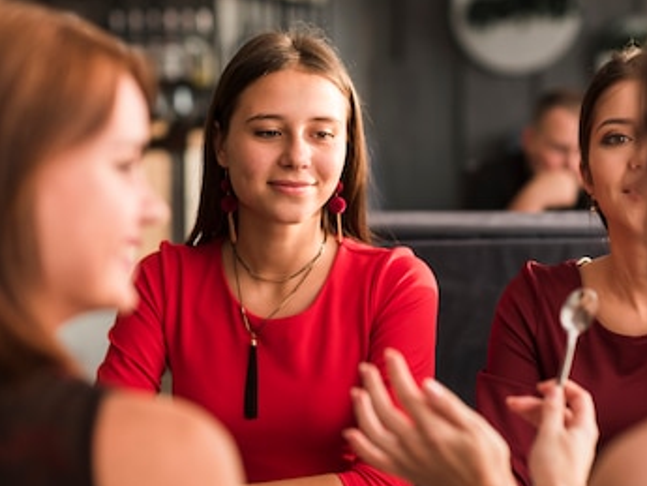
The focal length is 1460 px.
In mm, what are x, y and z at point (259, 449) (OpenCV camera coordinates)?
(-100, 323, 2280)

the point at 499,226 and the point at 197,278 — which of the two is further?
the point at 499,226

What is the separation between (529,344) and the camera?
93.2 inches

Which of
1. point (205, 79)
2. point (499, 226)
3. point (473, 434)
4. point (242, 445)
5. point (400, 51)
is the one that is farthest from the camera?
point (400, 51)

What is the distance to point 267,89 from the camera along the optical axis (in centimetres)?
237

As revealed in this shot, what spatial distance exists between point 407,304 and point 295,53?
1.49 ft

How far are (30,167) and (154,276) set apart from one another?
1.37 metres

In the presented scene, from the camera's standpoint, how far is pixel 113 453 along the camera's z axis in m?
0.96

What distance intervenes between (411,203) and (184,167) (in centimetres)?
549

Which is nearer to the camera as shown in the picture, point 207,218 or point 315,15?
point 207,218

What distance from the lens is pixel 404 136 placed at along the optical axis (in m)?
11.2

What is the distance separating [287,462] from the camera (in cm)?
227

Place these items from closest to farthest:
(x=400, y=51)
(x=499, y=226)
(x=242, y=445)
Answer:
(x=242, y=445)
(x=499, y=226)
(x=400, y=51)

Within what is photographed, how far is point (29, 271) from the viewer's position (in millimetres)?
1035

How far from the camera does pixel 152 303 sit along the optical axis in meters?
2.37

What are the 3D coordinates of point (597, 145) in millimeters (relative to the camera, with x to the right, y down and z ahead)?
(436, -155, 2329)

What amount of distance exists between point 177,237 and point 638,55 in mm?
3876

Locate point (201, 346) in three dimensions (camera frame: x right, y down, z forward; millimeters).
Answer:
(-197, 167, 2355)

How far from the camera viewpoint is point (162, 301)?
237cm

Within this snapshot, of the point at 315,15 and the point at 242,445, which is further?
the point at 315,15

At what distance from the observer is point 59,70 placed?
1.04m

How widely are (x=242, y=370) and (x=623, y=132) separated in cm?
71

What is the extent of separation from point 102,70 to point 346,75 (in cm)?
140
